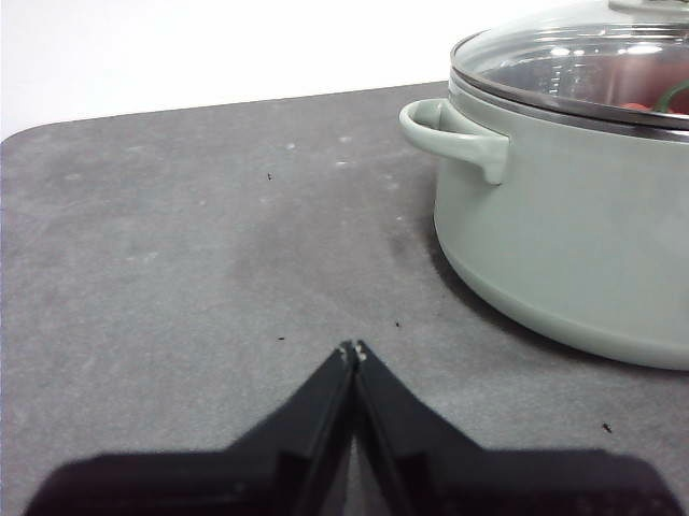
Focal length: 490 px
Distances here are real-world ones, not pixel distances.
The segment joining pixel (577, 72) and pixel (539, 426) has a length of 26.0 centimeters.
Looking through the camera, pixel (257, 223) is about 42.7 centimeters away.
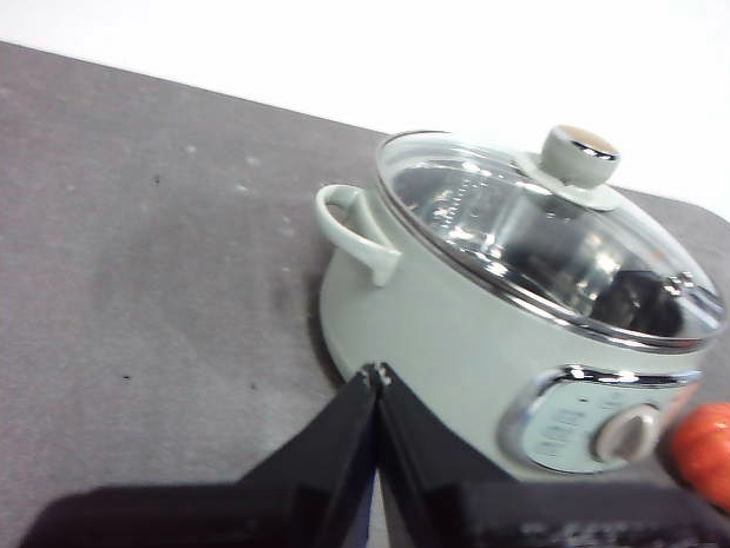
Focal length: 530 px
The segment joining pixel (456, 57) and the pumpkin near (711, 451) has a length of 61.2 centimeters.
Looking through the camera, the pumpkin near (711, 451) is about 37.7 centimeters away.
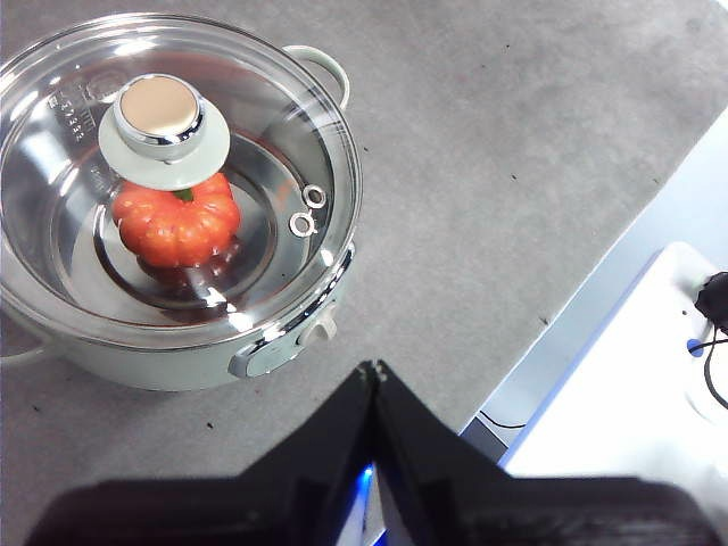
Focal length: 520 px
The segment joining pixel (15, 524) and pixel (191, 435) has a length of 12.9 centimeters.
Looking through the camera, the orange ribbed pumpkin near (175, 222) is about 34.6 centimeters away.
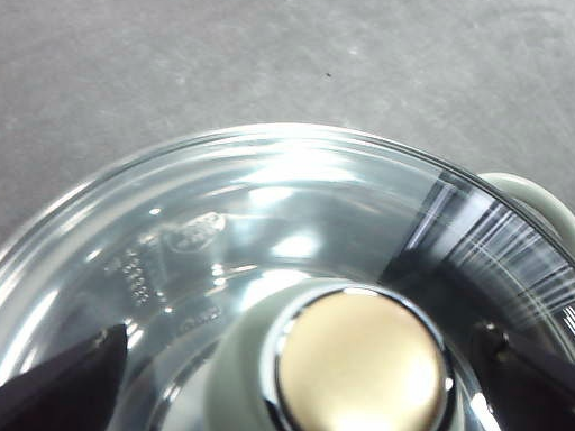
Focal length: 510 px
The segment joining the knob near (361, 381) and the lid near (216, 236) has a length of 12.6 centimeters.
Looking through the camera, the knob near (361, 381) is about 11.7 centimeters away.
